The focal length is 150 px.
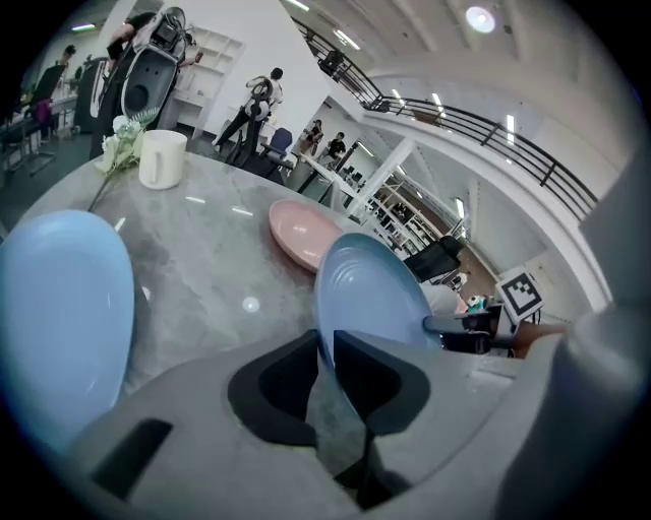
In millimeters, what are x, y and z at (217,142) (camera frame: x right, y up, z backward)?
(-1906, 2004, -2011)

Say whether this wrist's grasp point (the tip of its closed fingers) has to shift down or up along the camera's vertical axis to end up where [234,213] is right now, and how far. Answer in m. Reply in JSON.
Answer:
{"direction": "up", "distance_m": 0.138}

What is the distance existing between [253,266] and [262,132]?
10.462 ft

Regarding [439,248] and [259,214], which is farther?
[439,248]

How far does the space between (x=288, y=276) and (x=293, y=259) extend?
0.040 m

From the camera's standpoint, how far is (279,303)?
214 millimetres

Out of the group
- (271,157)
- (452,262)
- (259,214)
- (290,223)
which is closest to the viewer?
(259,214)

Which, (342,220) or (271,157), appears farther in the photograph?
(271,157)

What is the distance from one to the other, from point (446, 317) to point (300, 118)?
387.0 centimetres

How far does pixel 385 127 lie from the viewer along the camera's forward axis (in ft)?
10.744

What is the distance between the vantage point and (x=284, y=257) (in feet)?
0.934

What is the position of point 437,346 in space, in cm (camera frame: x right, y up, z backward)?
(17.7, -14.3, -18.8)

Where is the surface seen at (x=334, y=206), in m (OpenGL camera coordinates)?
(0.055, 0.301, -0.912)

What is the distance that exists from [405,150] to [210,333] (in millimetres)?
4164

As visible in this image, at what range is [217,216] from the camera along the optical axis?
24.4cm

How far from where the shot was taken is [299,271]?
0.284 meters

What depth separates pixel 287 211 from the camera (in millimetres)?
377

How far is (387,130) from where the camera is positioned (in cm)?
326.8

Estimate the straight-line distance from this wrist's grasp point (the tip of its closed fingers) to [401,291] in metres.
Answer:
0.146

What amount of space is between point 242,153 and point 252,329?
134.1 centimetres

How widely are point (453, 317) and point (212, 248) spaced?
0.384 meters

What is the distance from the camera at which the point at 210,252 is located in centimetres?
19.4

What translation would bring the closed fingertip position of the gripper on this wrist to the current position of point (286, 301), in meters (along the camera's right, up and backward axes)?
(-0.067, -0.016, -0.114)

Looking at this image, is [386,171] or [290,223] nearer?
[290,223]

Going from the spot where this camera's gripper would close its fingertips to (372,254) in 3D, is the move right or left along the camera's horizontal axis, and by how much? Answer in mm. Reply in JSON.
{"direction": "right", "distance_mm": 57}

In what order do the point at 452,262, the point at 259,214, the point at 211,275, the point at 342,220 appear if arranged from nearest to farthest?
the point at 211,275
the point at 259,214
the point at 342,220
the point at 452,262

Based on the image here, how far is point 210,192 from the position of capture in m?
0.271
